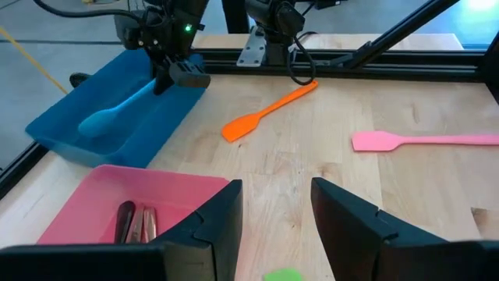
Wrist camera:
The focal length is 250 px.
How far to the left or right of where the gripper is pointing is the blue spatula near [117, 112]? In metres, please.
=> left by 0.248
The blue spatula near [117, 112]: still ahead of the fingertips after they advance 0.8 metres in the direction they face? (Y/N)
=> N
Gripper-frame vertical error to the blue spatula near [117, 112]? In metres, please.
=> down by 0.044
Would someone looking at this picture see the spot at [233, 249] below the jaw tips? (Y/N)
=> Y
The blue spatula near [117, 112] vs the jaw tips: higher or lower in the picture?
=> higher
